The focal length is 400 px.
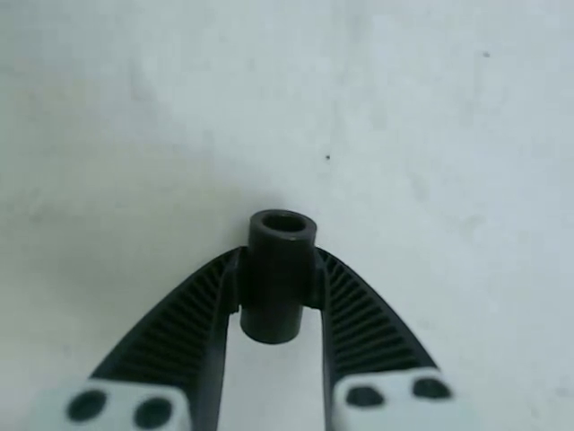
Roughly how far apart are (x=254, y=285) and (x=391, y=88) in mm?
68

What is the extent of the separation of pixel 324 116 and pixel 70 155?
73 millimetres

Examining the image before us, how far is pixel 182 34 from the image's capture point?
10.7 centimetres

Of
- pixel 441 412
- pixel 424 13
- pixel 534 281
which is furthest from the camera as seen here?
pixel 534 281

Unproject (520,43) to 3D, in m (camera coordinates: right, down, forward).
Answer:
(0.060, -0.046, 0.108)

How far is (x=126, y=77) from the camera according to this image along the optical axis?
0.362ft

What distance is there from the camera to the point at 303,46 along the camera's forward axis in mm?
108

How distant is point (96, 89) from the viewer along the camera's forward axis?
0.364 ft

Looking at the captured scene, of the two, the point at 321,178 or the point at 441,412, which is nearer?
the point at 441,412

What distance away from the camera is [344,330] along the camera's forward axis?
94 mm

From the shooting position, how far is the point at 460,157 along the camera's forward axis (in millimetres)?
117

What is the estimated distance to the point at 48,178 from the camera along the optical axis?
0.118 metres

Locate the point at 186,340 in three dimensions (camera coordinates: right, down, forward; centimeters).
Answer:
(-2.5, 2.8, 9.1)

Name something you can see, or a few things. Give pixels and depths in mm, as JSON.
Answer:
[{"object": "black sleeve", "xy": [275, 287], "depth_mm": 114}]

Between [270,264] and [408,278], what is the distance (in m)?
0.047

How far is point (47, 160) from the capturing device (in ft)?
0.381

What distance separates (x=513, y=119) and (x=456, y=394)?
0.077m

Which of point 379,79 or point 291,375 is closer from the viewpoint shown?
point 379,79
